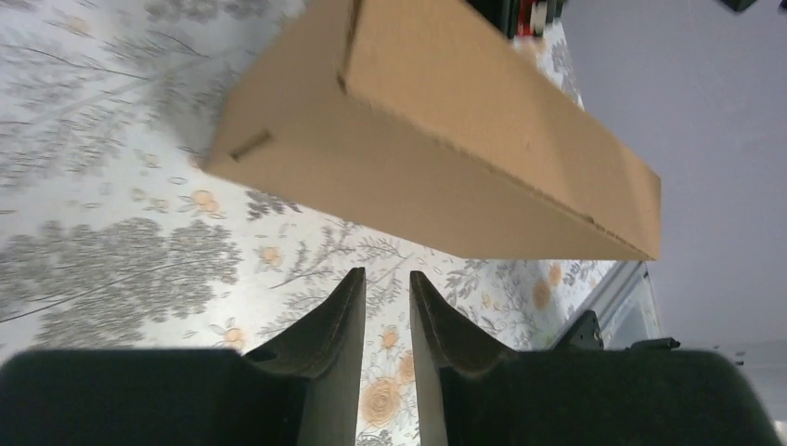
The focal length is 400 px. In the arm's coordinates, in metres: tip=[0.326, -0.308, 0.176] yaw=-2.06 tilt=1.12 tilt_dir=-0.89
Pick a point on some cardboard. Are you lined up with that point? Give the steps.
Cardboard: at (394, 123)
Where the gripper would land, going straight down: (240, 272)
Offset right in the picture ≈ -0.007 m, ignoring height (the point only appears right of the landing spot because of the viewpoint)
Offset up in the picture ≈ 0.055 m
Picture right, in the arm's axes = (cos(yaw), sin(yaw)) = (cos(-2.06), sin(-2.06)) = (-0.470, -0.883)
Picture up, in the arm's axes = (-sin(yaw), cos(yaw)) = (0.883, -0.470)
Move = offset right × picture right + offset up × picture up = -0.007 × (-0.470, -0.883) + 0.055 × (0.883, -0.470) = (0.052, -0.020) m
New position = tip + move = (0.326, -0.308) + (0.052, -0.020) = (0.378, -0.328) m
Distance to move = √(0.052² + (-0.020)²) = 0.056 m
Lined up (within 0.02 m)? 0.056 ≥ 0.02, so no
